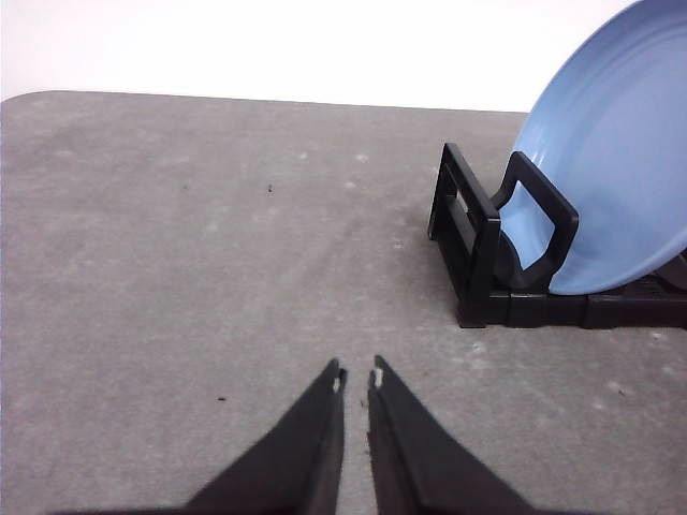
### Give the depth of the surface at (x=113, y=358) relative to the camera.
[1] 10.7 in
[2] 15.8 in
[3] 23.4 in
[1]

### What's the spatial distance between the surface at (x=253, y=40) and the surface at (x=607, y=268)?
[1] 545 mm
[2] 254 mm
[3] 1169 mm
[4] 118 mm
[1]

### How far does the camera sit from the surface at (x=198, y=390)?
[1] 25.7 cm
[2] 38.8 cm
[1]

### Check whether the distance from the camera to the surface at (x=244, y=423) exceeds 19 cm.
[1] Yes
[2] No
[1]

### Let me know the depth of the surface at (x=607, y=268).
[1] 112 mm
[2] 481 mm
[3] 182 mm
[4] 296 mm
[4]

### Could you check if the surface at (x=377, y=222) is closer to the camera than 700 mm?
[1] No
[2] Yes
[2]

